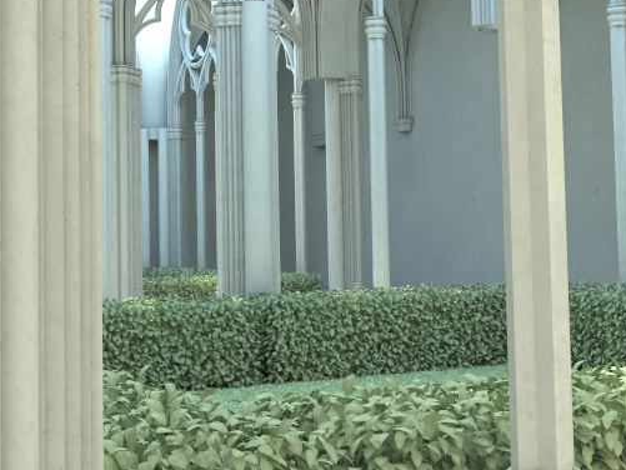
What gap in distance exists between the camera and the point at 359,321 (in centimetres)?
1151

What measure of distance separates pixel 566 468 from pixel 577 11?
17.0 metres

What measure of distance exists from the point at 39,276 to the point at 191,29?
23.0 meters

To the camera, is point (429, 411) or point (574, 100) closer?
point (429, 411)

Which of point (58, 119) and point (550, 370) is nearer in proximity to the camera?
point (58, 119)

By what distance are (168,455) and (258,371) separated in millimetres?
7672

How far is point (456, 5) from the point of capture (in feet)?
73.1

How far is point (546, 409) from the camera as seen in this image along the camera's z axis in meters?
3.17

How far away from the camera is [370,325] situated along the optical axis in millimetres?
11650

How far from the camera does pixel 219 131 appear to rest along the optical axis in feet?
39.2

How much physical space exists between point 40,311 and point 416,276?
70.7 feet

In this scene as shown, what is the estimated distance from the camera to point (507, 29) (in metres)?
3.19

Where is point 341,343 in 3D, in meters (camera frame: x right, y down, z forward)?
(0.29, 1.09, 11.32)

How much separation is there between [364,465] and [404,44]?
2080 cm

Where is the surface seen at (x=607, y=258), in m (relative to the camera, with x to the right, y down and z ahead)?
(4.92, 0.38, 18.61)

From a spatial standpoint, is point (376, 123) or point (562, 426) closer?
point (562, 426)

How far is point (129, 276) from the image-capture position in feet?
52.6

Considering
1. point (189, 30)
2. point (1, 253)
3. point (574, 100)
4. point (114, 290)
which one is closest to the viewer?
point (1, 253)

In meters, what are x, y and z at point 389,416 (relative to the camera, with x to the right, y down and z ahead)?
(0.24, 0.57, 3.53)

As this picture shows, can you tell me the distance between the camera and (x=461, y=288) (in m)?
12.2

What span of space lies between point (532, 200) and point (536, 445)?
2.27 feet

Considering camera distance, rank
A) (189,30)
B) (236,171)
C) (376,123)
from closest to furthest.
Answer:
(236,171) < (376,123) < (189,30)

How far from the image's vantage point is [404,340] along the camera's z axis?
1166 cm
